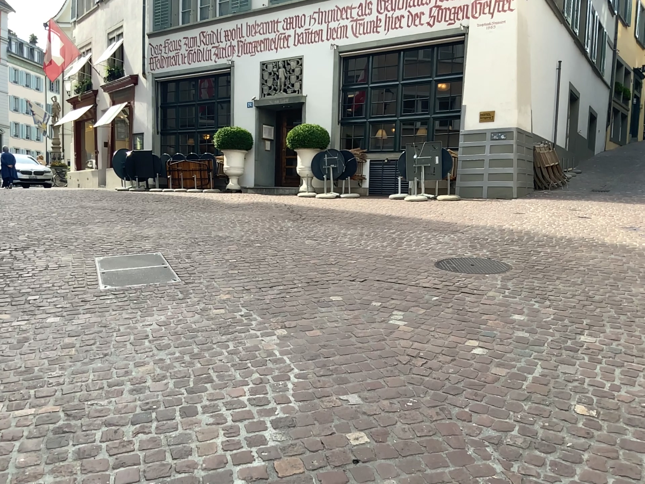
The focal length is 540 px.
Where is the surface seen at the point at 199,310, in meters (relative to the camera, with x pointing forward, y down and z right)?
(4.02, 0.51, -0.88)

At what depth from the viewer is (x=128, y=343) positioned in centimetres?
334

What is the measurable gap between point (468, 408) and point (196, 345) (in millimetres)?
1653

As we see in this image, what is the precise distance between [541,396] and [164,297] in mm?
2923

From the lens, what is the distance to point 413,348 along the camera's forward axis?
3295 millimetres

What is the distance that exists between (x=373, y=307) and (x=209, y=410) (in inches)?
72.4

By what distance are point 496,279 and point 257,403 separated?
2.95 m

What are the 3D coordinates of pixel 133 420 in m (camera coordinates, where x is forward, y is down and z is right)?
(2.43, 0.81, -0.83)

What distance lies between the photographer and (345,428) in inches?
94.1

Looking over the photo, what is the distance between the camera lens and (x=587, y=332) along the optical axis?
3.48 meters

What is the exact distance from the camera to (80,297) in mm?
4332

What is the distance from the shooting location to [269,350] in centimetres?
324

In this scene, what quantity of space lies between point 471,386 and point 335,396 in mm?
720

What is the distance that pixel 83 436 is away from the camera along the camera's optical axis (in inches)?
90.4

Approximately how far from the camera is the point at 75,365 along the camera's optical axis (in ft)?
9.84

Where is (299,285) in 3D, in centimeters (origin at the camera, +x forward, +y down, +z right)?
(477, 38, -15)

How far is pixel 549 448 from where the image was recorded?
2.22 metres
